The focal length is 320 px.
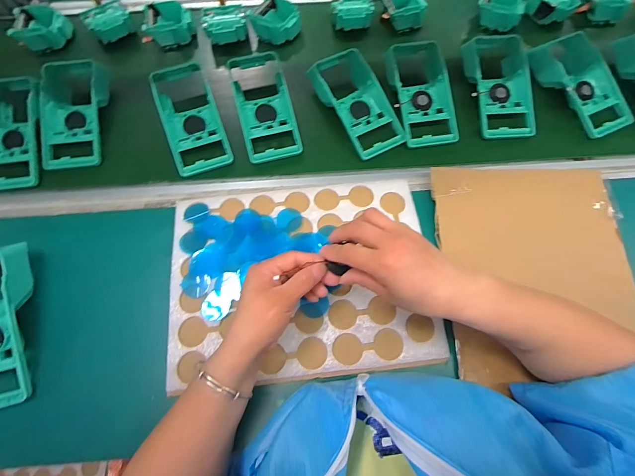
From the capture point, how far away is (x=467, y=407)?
27.5cm

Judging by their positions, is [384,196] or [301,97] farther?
[301,97]

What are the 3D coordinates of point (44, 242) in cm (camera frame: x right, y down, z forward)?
(-37.6, 0.6, 44.4)

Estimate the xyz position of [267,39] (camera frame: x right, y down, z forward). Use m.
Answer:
(-0.094, -0.373, 0.605)

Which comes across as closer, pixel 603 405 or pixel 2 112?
pixel 603 405

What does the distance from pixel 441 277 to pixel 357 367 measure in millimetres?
161

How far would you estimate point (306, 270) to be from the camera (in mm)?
321

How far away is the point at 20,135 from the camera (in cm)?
51.2

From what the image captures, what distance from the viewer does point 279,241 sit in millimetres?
428

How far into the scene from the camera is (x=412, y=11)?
58.9 centimetres

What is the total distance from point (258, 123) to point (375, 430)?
44.1 centimetres

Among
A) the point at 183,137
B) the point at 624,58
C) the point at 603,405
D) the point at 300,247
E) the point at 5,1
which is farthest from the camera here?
the point at 5,1

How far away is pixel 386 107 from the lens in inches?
20.10

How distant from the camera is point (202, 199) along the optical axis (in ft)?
1.506

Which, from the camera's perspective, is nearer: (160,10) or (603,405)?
(603,405)

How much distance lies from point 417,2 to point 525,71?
0.250 m

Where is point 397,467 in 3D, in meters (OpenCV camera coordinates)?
(0.059, 0.171, 0.241)

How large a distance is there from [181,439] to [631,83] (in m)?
0.860

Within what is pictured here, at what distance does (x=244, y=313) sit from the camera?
301 mm

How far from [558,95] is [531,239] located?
11.24 inches

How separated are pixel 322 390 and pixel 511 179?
393 millimetres

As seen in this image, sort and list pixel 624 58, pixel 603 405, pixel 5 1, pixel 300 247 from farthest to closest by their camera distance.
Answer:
pixel 5 1
pixel 624 58
pixel 300 247
pixel 603 405

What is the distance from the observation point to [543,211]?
44.9 centimetres
